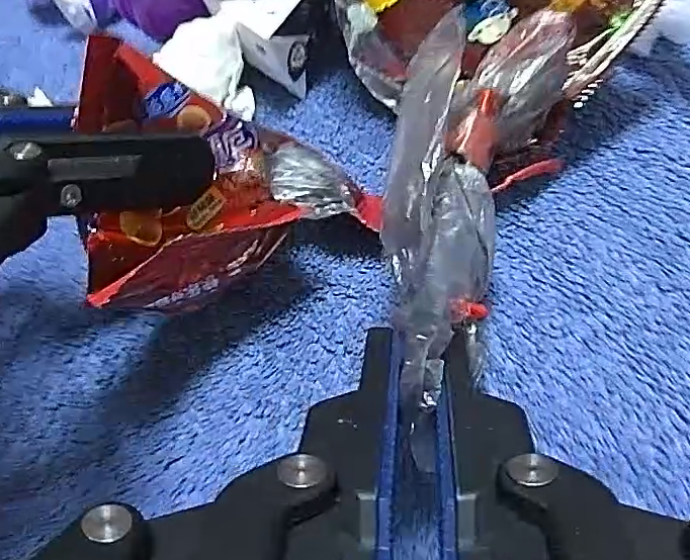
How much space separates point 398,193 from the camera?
6.16 inches

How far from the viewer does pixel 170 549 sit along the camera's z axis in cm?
7.8

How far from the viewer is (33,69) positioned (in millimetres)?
300

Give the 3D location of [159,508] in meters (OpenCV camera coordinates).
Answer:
(-0.050, 0.061, 0.153)

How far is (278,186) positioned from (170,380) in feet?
0.211

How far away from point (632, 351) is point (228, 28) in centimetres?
18.2

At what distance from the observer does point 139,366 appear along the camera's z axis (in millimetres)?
181

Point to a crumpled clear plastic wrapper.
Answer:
(440,228)

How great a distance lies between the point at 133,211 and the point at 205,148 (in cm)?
2.5

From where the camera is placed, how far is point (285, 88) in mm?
243

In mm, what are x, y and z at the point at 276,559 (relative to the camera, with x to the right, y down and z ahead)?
(-9, 35, 72)

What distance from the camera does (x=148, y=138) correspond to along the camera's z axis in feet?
0.467

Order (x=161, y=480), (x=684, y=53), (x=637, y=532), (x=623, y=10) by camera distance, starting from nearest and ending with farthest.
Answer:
1. (x=637, y=532)
2. (x=161, y=480)
3. (x=623, y=10)
4. (x=684, y=53)

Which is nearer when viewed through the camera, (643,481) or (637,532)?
(637,532)

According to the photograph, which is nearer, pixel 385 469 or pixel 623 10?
pixel 385 469

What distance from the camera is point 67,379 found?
183mm

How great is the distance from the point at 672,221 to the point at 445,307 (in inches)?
3.30

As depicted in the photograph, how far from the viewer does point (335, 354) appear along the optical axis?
171 mm
